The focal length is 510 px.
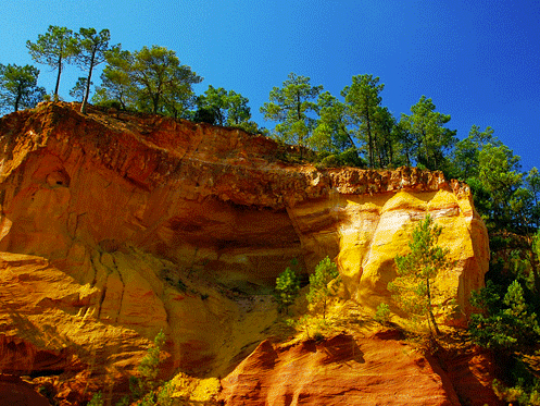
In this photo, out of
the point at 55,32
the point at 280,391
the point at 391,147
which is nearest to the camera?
the point at 280,391

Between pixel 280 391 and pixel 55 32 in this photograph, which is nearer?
pixel 280 391

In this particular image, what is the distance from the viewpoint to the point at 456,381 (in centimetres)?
1877

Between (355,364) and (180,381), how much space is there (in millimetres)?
6532

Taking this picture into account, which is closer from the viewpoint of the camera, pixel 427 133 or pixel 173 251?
pixel 173 251

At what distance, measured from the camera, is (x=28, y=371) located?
1887 centimetres

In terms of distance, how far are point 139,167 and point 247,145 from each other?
5869 millimetres

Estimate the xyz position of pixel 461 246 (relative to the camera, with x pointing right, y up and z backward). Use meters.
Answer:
(8.28, -1.88, -21.14)

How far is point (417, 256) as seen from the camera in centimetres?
1966

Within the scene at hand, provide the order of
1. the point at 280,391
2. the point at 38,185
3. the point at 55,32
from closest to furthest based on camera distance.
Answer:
the point at 280,391, the point at 38,185, the point at 55,32

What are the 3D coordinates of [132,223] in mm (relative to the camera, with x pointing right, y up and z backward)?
(-6218, -942, -24248)

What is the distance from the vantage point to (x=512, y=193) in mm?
33691

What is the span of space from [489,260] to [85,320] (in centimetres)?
1900

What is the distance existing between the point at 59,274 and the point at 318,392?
10.8 m

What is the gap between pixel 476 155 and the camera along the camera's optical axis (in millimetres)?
40105

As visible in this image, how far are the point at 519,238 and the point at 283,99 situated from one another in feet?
70.2

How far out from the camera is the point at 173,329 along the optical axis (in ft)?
68.5

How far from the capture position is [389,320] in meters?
20.0

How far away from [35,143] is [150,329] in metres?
8.99

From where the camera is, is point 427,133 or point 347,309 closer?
point 347,309

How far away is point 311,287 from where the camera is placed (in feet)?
68.5

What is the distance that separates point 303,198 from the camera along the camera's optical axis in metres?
25.4

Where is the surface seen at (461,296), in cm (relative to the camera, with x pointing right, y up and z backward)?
(794, -388, -2027)
